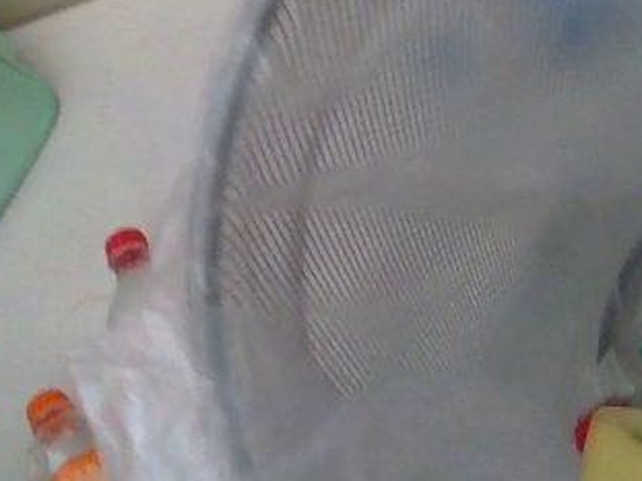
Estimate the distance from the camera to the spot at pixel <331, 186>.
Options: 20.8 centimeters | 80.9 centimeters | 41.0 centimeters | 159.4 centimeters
20.8 centimeters
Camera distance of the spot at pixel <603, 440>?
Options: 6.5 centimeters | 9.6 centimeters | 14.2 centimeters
9.6 centimeters
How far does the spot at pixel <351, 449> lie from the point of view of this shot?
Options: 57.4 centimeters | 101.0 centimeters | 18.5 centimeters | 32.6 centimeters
18.5 centimeters
